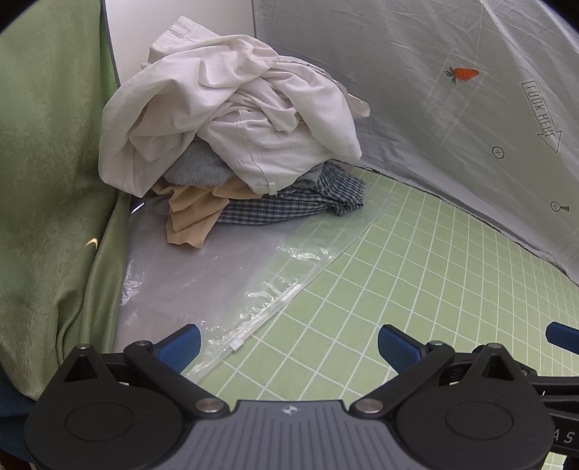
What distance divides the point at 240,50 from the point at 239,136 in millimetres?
132

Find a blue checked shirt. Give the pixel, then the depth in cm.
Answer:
(289, 206), 43.4 cm

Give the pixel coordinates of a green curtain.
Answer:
[47,181]

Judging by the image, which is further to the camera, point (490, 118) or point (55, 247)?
point (490, 118)

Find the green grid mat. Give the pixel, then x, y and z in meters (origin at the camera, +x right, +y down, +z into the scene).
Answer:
[416,275], at (0.197, 0.018, 0.386)

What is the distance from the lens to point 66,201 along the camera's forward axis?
1.052 feet

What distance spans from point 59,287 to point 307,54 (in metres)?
0.683

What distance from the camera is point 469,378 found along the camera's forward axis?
2.50 inches

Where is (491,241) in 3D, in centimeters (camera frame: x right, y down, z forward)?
(43.0, -4.7, 45.5)

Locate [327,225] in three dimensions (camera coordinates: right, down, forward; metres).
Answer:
(0.065, -0.065, 0.452)

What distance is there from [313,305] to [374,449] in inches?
11.86

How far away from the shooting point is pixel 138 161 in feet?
1.140

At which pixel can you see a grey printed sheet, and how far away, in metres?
(452, 90), 0.382 metres

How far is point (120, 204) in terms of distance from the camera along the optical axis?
1.215 feet

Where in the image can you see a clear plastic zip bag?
(224, 275)

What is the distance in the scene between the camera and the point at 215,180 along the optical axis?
0.353 meters

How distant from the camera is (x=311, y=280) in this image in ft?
1.222

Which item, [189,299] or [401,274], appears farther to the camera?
[401,274]

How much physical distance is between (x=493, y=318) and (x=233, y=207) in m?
0.459

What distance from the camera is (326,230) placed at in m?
0.440

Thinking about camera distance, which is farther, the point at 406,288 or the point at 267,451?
the point at 406,288

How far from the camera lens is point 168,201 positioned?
1.220ft
